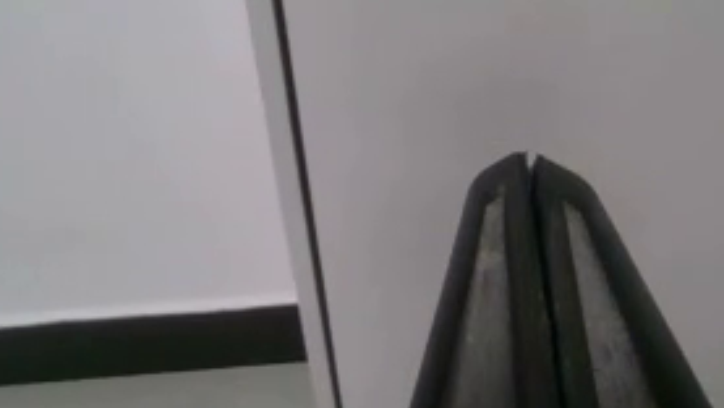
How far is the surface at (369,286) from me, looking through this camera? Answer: 42.7 cm.
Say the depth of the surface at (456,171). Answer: 38.5 cm.
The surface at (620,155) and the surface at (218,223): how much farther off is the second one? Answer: 42.1 cm.
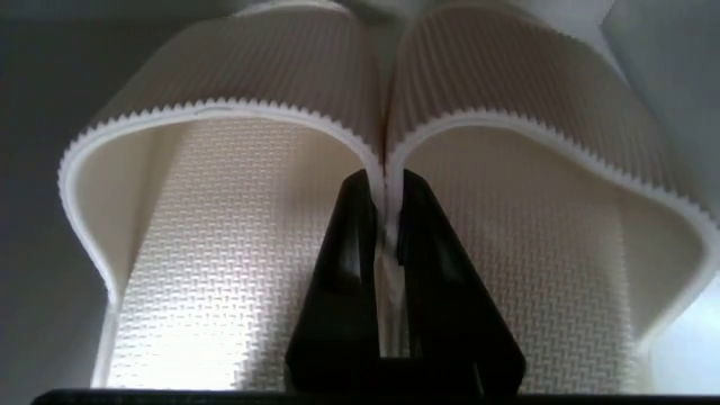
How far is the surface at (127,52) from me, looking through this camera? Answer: 23.8 cm.
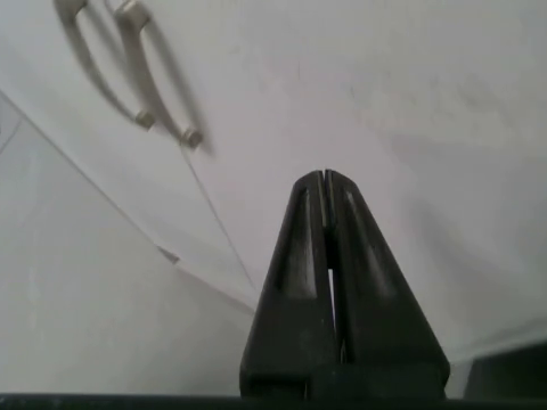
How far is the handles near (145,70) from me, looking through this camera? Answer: 23.3 cm.
